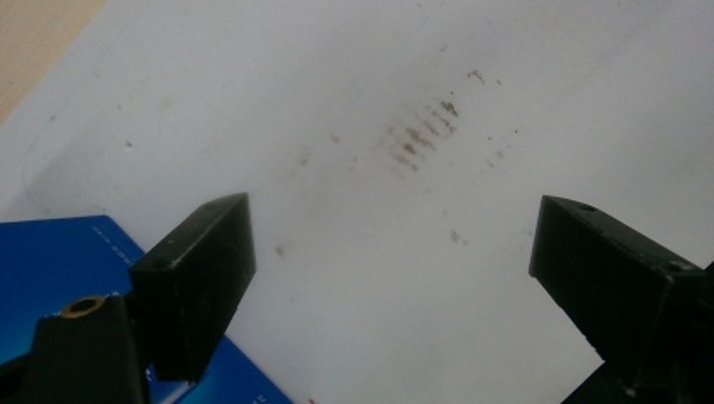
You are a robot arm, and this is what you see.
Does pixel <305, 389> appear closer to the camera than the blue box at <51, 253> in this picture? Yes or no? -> no
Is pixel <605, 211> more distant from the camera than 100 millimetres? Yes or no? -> yes
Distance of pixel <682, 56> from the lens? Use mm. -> 284 millimetres
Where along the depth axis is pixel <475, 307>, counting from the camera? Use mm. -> 299 millimetres
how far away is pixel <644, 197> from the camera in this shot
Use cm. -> 29.1 centimetres
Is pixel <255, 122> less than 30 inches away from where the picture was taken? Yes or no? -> yes
